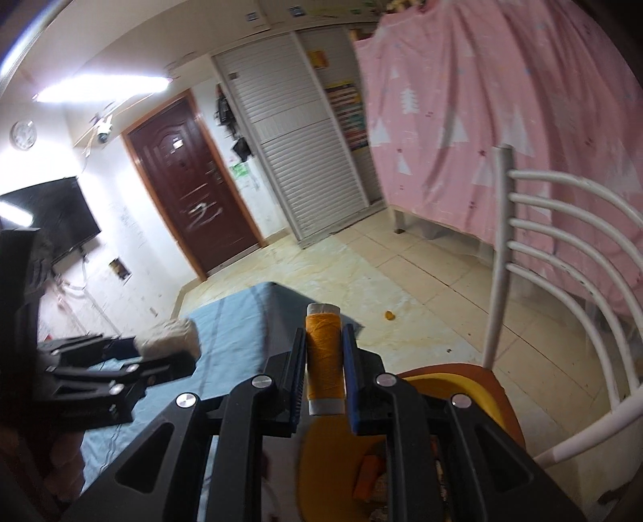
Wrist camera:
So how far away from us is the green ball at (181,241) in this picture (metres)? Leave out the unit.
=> Not in view.
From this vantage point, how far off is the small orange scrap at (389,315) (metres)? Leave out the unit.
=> 1.24
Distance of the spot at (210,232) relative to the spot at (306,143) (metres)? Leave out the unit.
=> 1.44
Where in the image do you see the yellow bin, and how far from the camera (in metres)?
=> (454,386), 0.23 m
